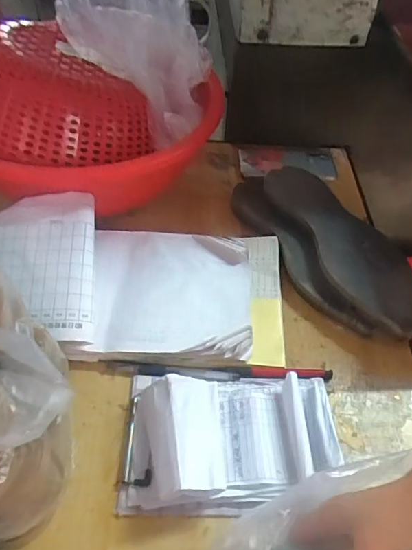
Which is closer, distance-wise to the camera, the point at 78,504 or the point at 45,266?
the point at 78,504

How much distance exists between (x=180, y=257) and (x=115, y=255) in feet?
0.276

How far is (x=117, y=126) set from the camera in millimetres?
581

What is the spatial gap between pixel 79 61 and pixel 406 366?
1.832ft

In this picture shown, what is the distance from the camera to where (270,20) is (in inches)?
26.69

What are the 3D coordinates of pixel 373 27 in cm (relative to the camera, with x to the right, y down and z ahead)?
(25.0, -36.8, 69.4)

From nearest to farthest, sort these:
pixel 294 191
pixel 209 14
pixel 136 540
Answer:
pixel 136 540 < pixel 294 191 < pixel 209 14

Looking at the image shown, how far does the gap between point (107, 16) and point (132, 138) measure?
0.151 meters

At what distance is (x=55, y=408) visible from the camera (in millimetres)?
363

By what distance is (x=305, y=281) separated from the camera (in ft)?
1.917

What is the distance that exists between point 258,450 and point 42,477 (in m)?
0.202

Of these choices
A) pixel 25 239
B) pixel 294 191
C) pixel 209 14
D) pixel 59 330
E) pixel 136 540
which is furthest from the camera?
pixel 209 14

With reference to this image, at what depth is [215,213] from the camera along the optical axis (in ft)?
2.288

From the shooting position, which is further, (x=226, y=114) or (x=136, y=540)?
(x=226, y=114)

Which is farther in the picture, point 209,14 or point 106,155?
point 209,14

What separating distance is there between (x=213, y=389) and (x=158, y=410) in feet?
0.230

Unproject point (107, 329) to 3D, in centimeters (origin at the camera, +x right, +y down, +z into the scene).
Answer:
(-11.1, 6.2, 51.5)

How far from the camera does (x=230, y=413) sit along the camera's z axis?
471 millimetres

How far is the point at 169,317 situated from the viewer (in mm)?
546

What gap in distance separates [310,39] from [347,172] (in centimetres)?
22.5

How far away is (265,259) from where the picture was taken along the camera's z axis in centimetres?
62.8

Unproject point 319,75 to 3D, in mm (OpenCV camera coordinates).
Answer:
(186, -325, 759)

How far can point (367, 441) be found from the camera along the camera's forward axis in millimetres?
477
